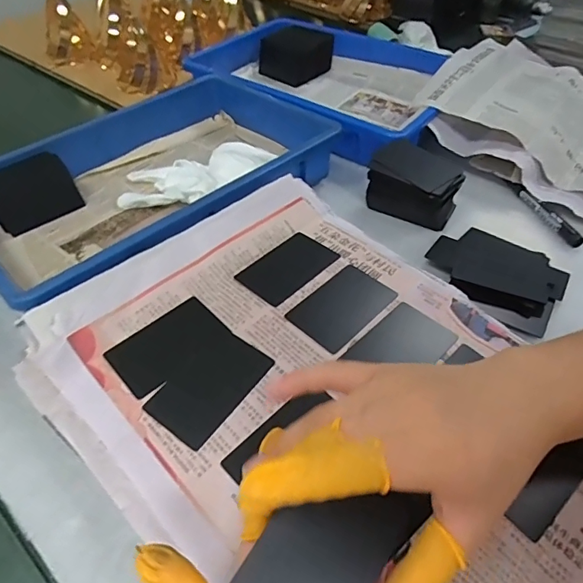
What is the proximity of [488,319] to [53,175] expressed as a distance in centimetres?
46.9

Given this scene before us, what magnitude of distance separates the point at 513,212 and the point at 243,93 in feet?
1.190

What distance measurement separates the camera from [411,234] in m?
0.493

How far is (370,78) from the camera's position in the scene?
731 mm

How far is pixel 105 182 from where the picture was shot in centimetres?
56.1

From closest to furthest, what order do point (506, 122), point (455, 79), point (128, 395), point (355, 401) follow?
point (355, 401) < point (128, 395) < point (506, 122) < point (455, 79)

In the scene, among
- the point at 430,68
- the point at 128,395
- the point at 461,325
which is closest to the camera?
the point at 128,395

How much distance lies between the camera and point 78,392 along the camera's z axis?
331 millimetres

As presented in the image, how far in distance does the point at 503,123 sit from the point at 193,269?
15.48 inches

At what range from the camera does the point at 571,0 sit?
65.8 centimetres

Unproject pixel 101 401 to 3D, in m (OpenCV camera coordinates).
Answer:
(-0.134, 0.078, 0.325)

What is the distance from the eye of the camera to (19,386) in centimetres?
36.0

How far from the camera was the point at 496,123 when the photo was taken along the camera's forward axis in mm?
530

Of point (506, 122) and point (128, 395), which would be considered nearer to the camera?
point (128, 395)

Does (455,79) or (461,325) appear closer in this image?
(461,325)

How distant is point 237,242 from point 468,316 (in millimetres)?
207

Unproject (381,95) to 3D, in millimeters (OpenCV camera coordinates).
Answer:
(136, -296, 695)

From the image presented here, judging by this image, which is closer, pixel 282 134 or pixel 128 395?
pixel 128 395

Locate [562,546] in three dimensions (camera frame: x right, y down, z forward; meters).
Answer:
(0.157, 0.148, 0.267)

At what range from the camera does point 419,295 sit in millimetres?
384

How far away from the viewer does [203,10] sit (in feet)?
2.862

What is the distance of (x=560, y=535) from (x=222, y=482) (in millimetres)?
203

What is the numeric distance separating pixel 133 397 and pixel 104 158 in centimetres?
40.3
